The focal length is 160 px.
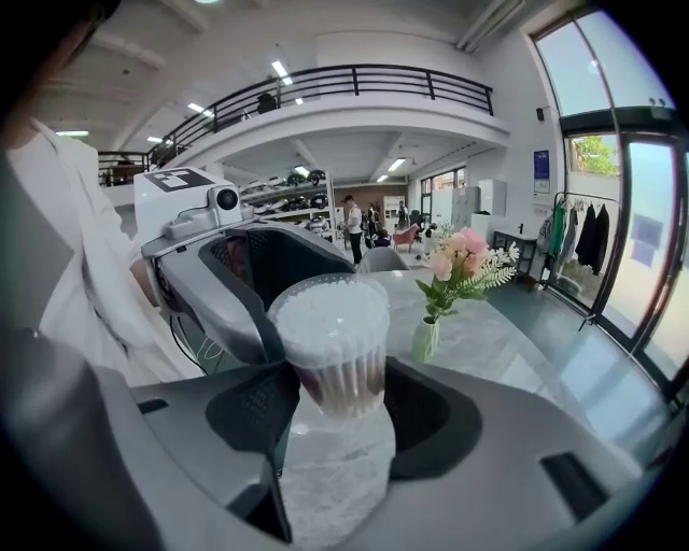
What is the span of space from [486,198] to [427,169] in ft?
9.872

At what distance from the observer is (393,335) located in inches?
17.99

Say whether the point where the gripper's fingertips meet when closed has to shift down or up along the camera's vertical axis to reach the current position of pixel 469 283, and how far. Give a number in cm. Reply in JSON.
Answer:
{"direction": "up", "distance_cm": 4.8}

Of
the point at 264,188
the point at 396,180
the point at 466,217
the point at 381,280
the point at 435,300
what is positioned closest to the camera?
the point at 435,300

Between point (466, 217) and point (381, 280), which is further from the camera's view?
point (466, 217)

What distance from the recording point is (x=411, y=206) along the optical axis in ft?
17.137

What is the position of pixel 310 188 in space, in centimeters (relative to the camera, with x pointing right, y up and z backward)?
(-54.6, 149.6, -241.7)

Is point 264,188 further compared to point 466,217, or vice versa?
point 466,217

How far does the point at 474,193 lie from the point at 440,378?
3.918 m

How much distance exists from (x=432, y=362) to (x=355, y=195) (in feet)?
19.285

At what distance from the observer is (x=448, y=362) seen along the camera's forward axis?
13.49 inches

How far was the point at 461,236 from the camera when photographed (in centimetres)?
22.9

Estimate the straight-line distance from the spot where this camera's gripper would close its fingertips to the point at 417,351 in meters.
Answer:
0.308

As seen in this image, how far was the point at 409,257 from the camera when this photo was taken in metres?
4.215

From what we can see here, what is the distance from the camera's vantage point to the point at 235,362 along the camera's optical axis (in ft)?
3.981

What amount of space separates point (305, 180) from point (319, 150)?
5.509ft

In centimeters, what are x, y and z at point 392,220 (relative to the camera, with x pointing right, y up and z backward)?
(168.2, 210.7, -534.6)

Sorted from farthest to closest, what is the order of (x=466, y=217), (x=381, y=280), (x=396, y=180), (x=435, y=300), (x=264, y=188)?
(x=396, y=180)
(x=466, y=217)
(x=264, y=188)
(x=381, y=280)
(x=435, y=300)

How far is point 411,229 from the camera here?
4.323 meters

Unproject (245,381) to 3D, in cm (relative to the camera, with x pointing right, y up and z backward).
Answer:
(-6.4, -6.7, -8.7)

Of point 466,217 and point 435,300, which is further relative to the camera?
point 466,217

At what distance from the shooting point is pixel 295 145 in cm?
255.9

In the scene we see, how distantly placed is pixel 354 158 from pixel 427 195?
2.934 metres

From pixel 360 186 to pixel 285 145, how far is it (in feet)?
10.156

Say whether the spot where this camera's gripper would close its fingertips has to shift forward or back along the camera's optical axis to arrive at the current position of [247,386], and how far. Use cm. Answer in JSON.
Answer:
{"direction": "back", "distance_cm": 2.0}

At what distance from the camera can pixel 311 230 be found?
2.664 metres

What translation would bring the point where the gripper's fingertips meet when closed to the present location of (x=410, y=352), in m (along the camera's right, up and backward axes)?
(0.182, -0.136, -0.284)
